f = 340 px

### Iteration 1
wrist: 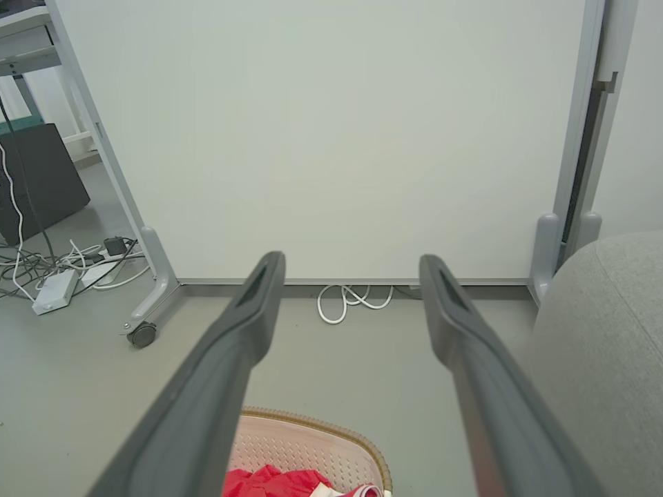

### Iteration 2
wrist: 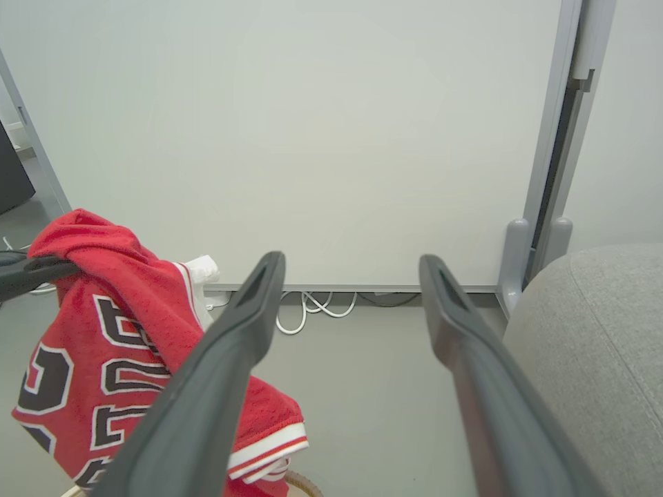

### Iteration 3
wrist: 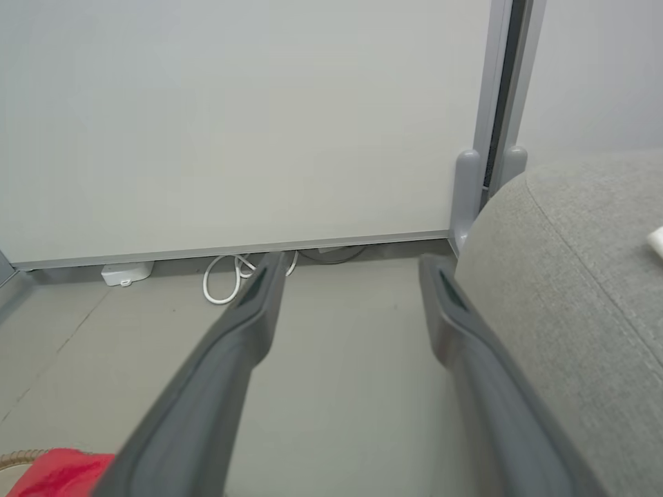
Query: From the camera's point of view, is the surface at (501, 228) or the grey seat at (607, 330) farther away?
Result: The surface at (501, 228).
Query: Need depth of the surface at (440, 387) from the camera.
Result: 484 mm.
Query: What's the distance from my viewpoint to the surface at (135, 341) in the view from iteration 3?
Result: 626 mm.
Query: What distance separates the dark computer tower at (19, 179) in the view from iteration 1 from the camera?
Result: 1535 mm.
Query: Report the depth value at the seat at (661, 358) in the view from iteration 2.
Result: 220 mm.
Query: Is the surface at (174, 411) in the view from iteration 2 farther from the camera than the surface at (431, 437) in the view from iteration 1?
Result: No.
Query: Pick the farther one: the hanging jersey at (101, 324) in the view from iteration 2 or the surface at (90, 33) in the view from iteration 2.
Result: The surface at (90, 33) in the view from iteration 2.
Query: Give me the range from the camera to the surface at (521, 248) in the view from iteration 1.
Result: 708 mm.
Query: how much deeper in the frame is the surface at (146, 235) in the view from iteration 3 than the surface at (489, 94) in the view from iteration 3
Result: 178 mm.
